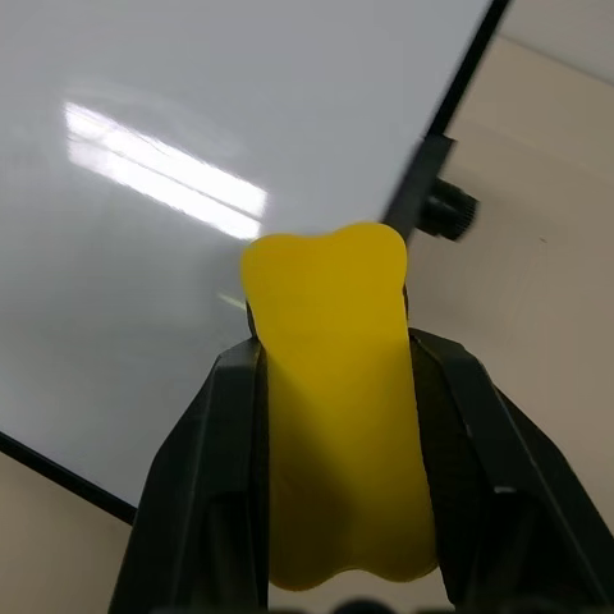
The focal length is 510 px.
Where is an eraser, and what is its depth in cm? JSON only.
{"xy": [335, 408], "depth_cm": 8.7}
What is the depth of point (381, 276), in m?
0.096
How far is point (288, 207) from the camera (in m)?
0.113
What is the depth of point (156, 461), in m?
0.066
